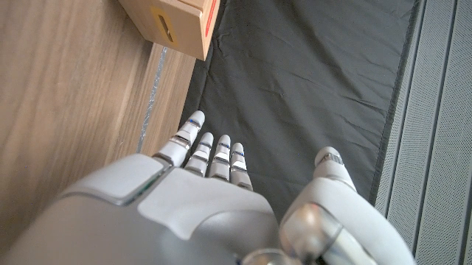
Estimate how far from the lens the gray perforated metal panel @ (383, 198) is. 1275 millimeters.
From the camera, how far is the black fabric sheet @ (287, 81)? 625 millimeters.
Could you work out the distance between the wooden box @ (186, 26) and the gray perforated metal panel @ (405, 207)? 1644 millimeters.
